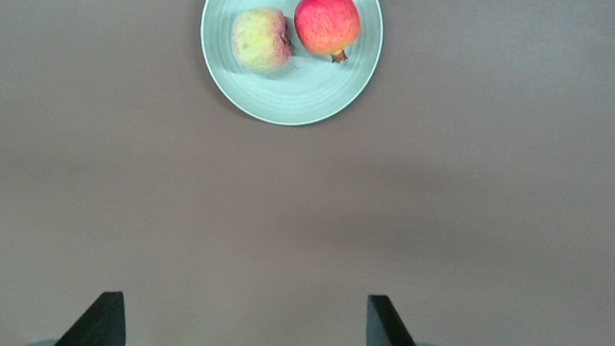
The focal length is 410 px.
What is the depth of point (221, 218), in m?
0.605
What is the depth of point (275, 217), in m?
0.606
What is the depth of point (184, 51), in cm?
54.2
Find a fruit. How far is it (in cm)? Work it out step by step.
Location: (327, 16)
Edges: (298, 6), (357, 36)
Size in pixels = √((357 - 298)² + (36 - 6)²) = 66 px
Physical size ≈ 7.6 cm
Distance from the camera = focal length · physical size / size in pixels = 410 · 7.6 / 66 = 47.2 cm
